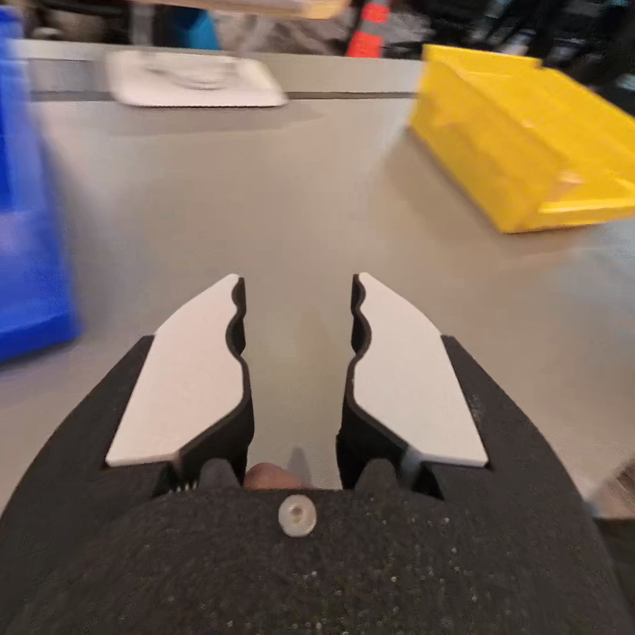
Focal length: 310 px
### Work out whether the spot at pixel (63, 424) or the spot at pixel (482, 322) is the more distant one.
The spot at pixel (482, 322)

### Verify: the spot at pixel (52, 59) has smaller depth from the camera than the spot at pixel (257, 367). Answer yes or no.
No

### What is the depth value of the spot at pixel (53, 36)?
Around 1310 millimeters

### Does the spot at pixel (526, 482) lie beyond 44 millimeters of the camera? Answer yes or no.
Yes

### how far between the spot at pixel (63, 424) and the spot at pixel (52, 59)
Around 587 millimeters

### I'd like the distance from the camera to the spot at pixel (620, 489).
Around 1021 millimeters

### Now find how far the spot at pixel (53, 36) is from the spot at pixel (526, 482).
Around 2243 millimeters

